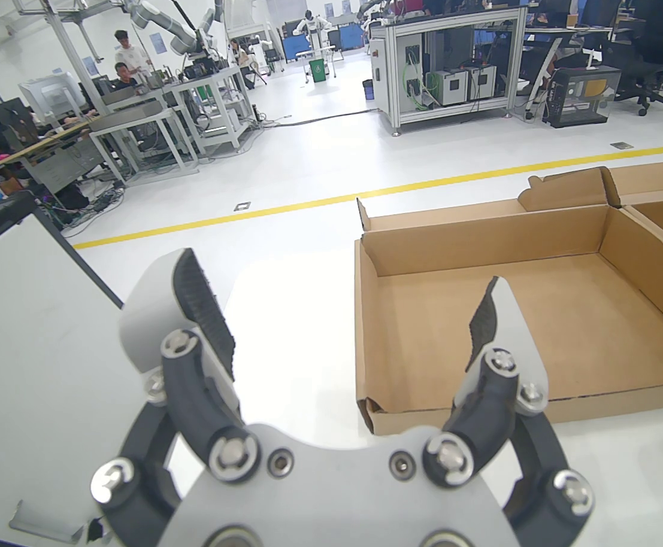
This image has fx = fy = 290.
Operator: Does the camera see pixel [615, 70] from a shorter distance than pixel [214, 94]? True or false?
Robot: True.
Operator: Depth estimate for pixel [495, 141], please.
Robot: Roughly 2.34 m.
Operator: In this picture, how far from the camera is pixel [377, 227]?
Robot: Roughly 0.59 m.
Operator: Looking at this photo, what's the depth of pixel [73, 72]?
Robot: Roughly 3.39 m.
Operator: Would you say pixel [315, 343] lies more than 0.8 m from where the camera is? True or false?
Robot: False.
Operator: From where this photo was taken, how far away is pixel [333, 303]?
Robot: Roughly 0.39 m.
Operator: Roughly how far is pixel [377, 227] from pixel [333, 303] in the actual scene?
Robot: Roughly 0.26 m.
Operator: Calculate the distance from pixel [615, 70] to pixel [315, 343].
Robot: Roughly 3.62 m.
